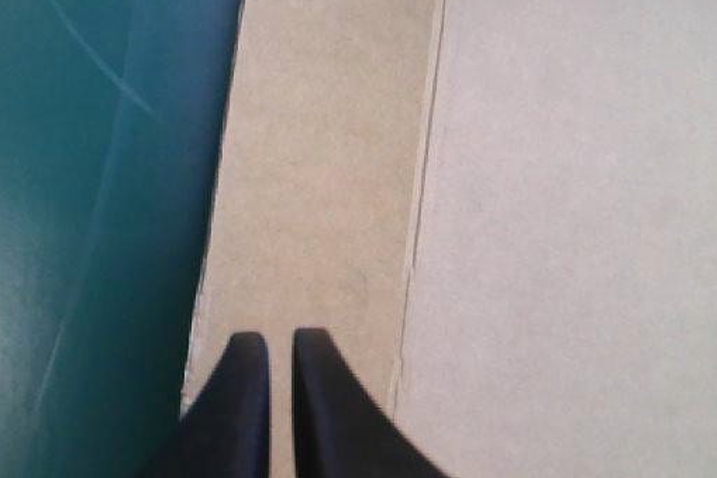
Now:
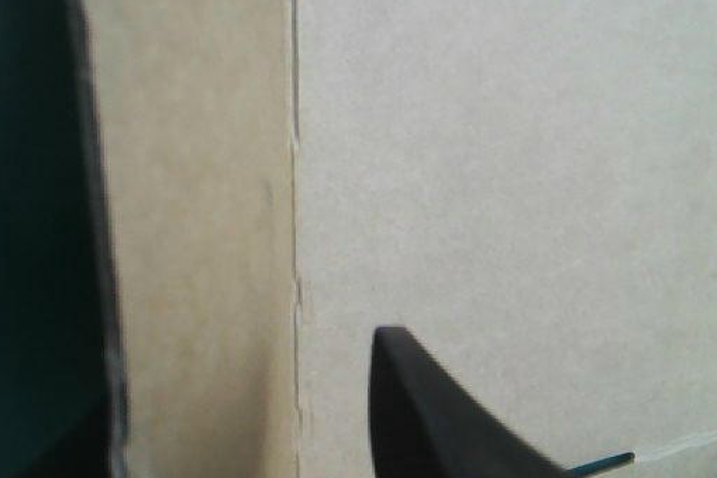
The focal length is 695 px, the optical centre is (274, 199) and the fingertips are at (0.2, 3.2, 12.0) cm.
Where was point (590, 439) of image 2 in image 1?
out of view
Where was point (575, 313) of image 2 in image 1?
[621, 452]
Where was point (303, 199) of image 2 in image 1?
[412, 306]
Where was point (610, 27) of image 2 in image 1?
[652, 241]
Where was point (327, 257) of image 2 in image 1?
[424, 349]
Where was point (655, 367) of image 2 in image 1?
out of view
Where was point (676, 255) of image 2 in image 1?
out of view
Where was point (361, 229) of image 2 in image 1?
[449, 336]
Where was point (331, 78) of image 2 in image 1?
[440, 236]
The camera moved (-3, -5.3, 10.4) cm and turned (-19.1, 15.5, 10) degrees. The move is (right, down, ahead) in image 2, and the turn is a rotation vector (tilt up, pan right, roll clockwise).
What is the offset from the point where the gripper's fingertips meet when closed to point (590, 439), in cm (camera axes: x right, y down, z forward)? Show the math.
Same point in image 1: out of view, so can't triangulate
Estimated depth ≈ 22.4 cm
Right of the camera ≈ 10.1 cm
Down from the camera ≈ 7.6 cm
From the fingertips = (right, down, depth) − fingertips = (10.1, 7.6, 22.4) − (0.2, 3.2, 12.0) = (9.9, 4.4, 10.4) cm
Is that point where the fingertips would close? no
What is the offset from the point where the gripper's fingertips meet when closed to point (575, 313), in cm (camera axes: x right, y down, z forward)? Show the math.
Same point in image 1: (621, 452)
Lens distortion: small
Corrected for the turn = (621, 452) rotated by (19.1, -15.5, -10) degrees = (413, 159)
Disparity in x = 413 − 575 = -162 px
Pixels from centre = 413 − 274 = 139 px
Depth = (focal length × move right − pixels from centre × move ahead) ÷ disparity = (695 × (-3) − 139 × 10.4) ÷ (-162) = (-2085 − 1445.6) ÷ (-162) = -3530.6 ÷ (-162) = 21.8 cm
Right of the camera = (x − centre x) × depth ÷ focal length = (575 − 274) × 21.8 ÷ 695 = 9.4 cm
Down from the camera = (y − centre y) × depth ÷ focal length = (313 − 199) × 21.8 ÷ 695 = 3.6 cm
From the fingertips = (right, down, depth) − fingertips = (9.4, 3.6, 21.8) − (0.2, 3.2, 12.0) = (9.2, 0.4, 9.8) cm
Is that point where the fingertips would close? no
